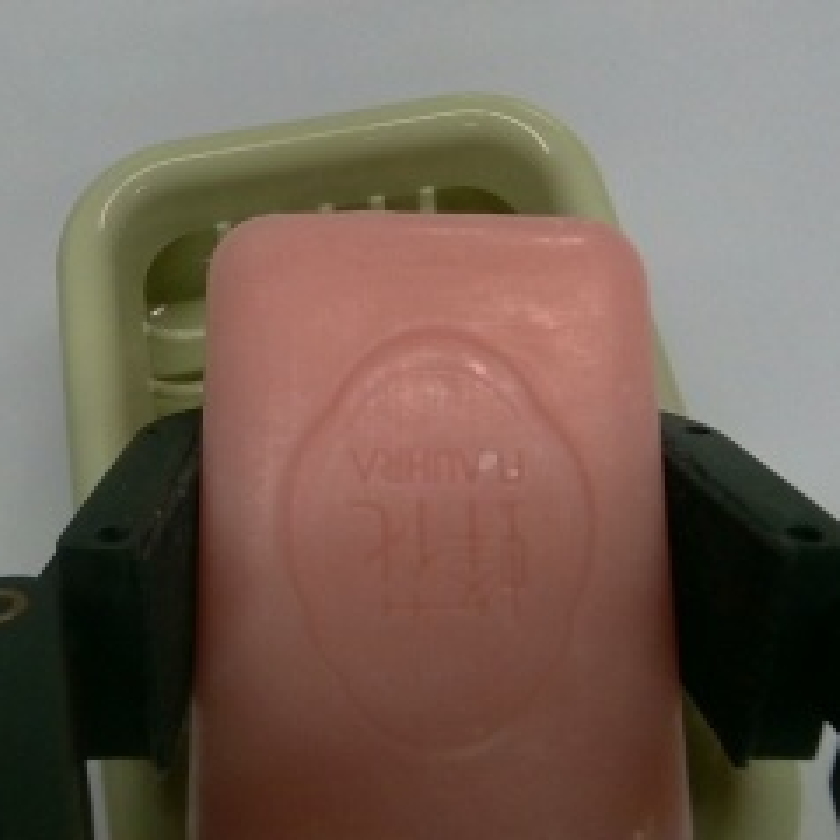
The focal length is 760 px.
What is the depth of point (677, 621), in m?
0.083
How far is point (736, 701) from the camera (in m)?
0.075
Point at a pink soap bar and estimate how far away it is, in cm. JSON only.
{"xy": [439, 673], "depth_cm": 7.6}
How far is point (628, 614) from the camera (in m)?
0.079
